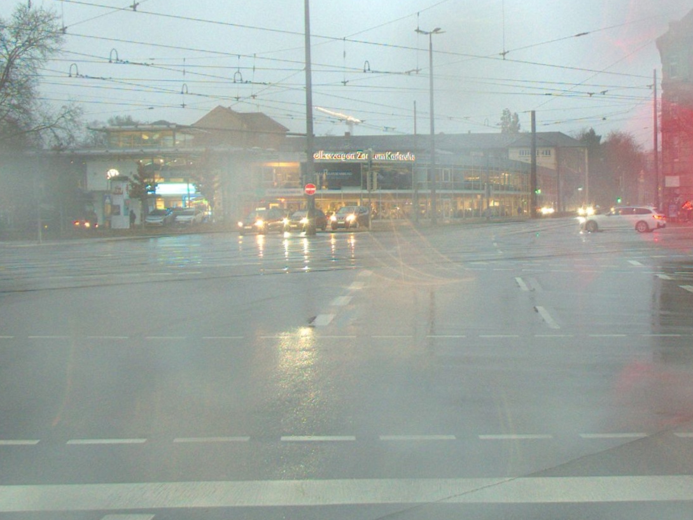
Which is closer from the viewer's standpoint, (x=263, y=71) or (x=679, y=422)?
(x=679, y=422)

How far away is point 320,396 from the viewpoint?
8603 millimetres

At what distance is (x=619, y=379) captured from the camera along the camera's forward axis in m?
9.69

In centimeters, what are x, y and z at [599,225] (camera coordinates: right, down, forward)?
(1419, -182, 5700)

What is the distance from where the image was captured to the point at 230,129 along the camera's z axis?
56.6 metres

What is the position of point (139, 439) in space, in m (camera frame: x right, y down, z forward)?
(-1.37, 1.14, 7.03)

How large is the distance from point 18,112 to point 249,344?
68.2 m

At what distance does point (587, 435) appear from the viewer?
7088 mm

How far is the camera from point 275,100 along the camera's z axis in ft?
185

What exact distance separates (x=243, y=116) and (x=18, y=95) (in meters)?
26.8

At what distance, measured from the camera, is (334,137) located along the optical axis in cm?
5705

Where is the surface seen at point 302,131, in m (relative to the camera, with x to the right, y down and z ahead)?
(-2.43, -6.79, 56.94)

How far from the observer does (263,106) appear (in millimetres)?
56621

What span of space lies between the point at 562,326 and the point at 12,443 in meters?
8.53

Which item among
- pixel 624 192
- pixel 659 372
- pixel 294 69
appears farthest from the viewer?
pixel 624 192

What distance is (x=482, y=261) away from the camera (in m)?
27.1

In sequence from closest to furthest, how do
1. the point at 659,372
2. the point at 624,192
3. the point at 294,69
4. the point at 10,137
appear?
the point at 659,372, the point at 294,69, the point at 624,192, the point at 10,137

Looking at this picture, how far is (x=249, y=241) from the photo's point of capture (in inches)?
2246

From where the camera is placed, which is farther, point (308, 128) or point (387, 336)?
point (308, 128)

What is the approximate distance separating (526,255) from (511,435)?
75.0 feet

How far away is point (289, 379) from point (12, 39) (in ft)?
252

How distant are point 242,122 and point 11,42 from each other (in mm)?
31647

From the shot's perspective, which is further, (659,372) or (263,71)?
(263,71)
